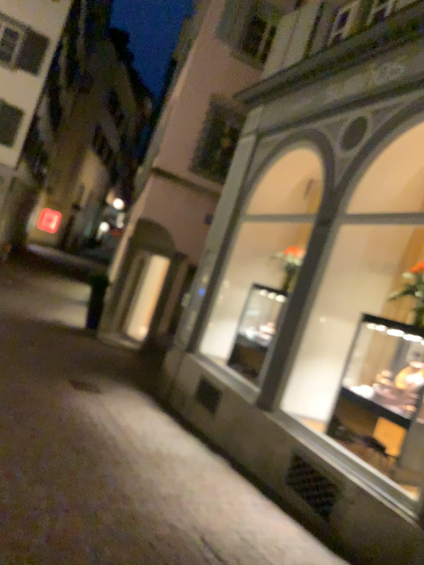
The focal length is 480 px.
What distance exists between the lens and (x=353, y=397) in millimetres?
4176

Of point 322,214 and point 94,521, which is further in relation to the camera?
point 322,214

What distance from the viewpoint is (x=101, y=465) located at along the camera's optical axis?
3.68 metres

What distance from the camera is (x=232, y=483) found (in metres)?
4.12

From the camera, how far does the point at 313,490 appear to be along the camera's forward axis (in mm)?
3787

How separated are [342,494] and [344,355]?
166 centimetres

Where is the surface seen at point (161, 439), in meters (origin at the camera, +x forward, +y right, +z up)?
(4.87, -0.51, -1.66)

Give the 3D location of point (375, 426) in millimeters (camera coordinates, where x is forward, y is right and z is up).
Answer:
(4238, 1451, -1324)

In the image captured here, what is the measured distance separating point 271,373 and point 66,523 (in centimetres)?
262

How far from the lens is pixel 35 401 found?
15.3 ft

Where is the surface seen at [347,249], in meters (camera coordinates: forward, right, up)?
(4.84, 1.37, 0.27)

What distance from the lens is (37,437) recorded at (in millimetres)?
3863

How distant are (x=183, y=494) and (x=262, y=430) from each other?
51.3 inches

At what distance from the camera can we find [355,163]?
185 inches

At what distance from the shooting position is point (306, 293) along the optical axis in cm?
483

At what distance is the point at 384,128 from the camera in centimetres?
448

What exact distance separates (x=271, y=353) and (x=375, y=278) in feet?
4.26

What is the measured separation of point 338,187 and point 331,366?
5.94 feet

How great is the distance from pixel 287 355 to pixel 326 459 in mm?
1166
